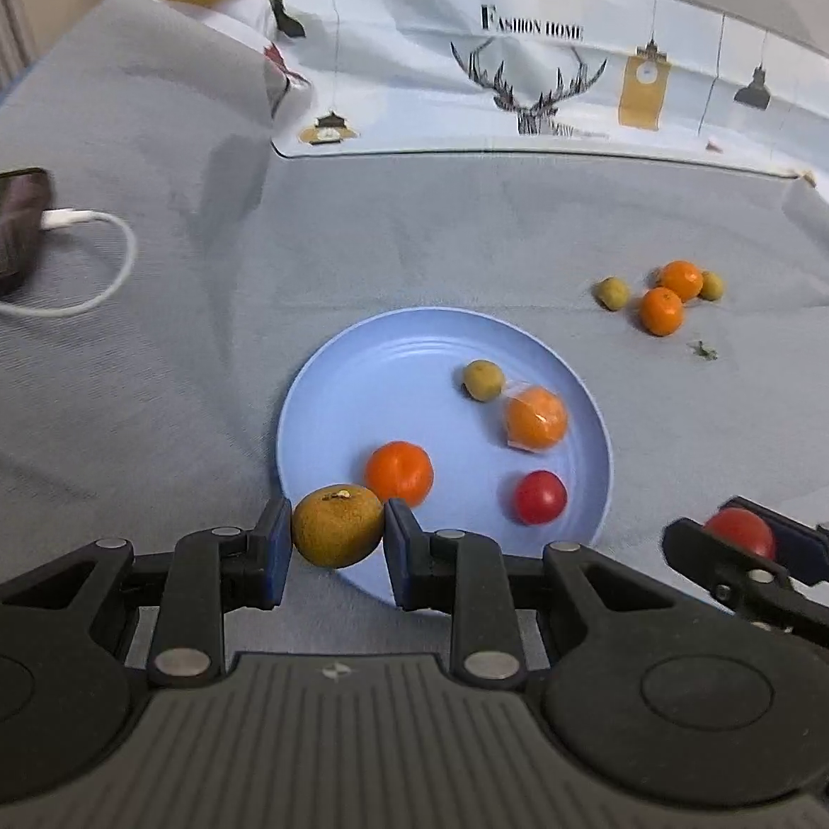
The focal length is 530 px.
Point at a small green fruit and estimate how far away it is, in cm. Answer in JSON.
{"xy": [484, 381], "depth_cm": 31.8}
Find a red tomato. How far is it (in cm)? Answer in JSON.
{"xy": [539, 498], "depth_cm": 27.3}
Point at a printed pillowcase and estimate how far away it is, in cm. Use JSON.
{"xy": [531, 72], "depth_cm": 50.2}
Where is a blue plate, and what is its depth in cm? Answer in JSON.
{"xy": [355, 369], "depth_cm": 33.1}
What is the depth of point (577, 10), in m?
0.44
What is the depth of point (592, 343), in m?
0.36
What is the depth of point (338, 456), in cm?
30.1
